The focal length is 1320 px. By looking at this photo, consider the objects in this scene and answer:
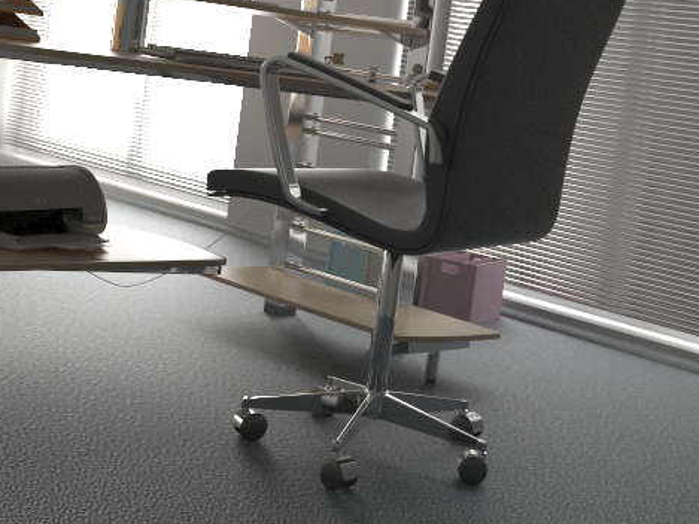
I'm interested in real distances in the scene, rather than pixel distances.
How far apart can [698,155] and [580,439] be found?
1.30 m

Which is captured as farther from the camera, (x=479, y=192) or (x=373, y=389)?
(x=373, y=389)

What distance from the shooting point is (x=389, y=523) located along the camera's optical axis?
2352 mm

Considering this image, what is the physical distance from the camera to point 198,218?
5.67 metres

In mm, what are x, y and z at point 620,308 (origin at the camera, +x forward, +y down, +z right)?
(4186, 152, 865)

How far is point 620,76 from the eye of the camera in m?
4.16

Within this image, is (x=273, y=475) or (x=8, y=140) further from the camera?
(x=8, y=140)

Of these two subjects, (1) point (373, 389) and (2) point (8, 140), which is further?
(2) point (8, 140)

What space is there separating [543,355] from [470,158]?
63.1 inches

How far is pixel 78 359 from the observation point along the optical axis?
3228 millimetres

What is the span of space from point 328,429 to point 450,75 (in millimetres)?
906

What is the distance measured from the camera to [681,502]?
2637 mm

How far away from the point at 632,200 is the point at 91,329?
1706 millimetres

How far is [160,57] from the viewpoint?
9.45ft

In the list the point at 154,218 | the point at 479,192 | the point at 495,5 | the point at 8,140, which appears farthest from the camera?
the point at 8,140

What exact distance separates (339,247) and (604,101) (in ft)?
3.38

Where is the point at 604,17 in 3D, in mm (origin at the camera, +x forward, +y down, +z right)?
(2593, -491, 510)

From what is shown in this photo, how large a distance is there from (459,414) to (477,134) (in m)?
0.77

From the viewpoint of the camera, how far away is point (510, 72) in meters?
2.39

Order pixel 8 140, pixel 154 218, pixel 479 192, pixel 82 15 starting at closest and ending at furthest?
pixel 479 192
pixel 154 218
pixel 82 15
pixel 8 140

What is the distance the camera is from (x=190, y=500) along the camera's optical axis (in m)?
2.36

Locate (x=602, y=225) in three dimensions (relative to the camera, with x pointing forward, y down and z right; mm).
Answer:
(4225, -116, 818)

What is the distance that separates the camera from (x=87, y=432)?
2.68 metres
